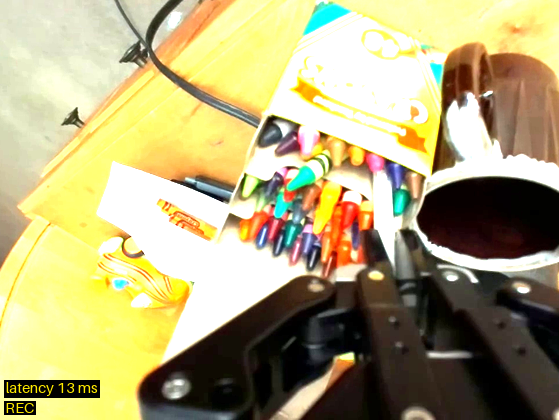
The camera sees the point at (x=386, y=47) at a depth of 20.8cm.
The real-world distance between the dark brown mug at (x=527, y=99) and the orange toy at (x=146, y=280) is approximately 46.6cm.
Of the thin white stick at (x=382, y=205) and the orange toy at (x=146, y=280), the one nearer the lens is the thin white stick.
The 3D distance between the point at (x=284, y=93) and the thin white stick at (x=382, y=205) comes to 6.2cm.
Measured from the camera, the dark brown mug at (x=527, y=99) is 17.5cm away.
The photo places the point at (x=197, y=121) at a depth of 33.1cm.
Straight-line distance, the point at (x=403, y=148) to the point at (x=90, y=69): 158.9cm.
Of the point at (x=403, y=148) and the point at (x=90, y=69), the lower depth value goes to the point at (x=403, y=148).
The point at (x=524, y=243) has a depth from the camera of 20.2cm.
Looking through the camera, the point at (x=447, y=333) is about 10.7cm away.
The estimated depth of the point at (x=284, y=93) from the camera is 17.8cm.
